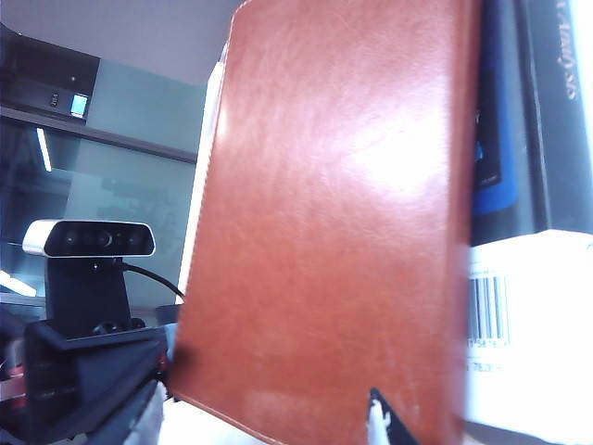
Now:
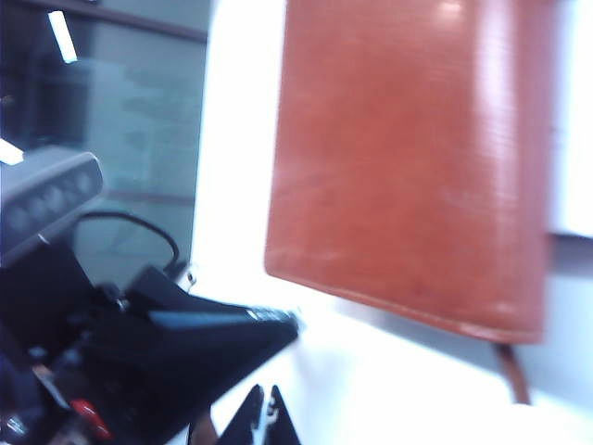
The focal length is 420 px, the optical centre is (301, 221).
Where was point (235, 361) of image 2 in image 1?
moved
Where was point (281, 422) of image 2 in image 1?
on the gripper
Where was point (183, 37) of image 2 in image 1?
[163, 153]
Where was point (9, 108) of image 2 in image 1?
out of view
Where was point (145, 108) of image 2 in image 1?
[118, 216]
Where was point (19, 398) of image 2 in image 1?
out of view
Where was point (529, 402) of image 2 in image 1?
out of view
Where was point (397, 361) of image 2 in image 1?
out of view
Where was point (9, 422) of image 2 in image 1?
out of view
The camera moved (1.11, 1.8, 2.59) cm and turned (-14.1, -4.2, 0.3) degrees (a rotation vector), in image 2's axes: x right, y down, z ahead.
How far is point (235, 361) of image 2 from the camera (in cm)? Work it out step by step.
Match in image 1: it moved, so can't triangulate
Depth by eye ≈ 18.1 cm
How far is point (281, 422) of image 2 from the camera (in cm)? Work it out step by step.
Match in image 1: it moves with the camera, so can't triangulate
Depth by eye ≈ 8.2 cm
